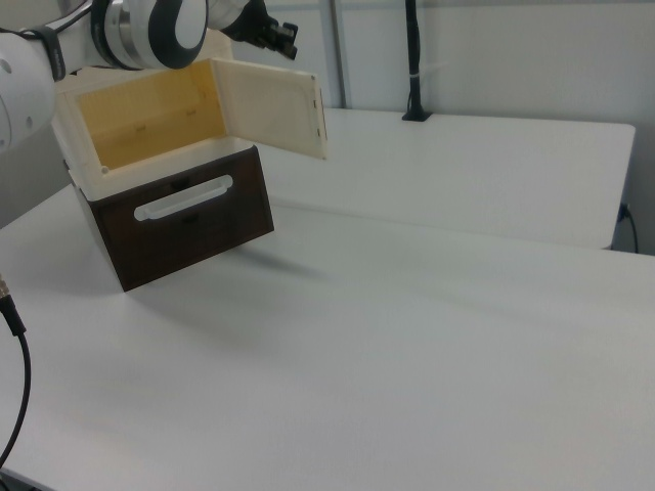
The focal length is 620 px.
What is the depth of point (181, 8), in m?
0.742
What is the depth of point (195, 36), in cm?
77.2
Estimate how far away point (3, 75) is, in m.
0.574
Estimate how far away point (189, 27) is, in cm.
76.1
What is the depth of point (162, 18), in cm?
73.7
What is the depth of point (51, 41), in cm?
73.8
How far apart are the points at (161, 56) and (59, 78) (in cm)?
12.7
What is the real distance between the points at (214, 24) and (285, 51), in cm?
17.5
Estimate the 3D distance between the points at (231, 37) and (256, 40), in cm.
6.2
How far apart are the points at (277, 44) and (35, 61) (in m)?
0.447
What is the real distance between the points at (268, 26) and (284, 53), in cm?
10.2
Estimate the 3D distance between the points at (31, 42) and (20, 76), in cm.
5.1
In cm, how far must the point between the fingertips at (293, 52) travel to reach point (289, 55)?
2.0
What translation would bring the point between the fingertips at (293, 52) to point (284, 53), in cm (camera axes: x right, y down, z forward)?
-1.4, 0.8, -2.1
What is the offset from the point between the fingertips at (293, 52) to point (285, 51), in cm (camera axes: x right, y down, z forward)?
-1.2, 0.7, -2.8
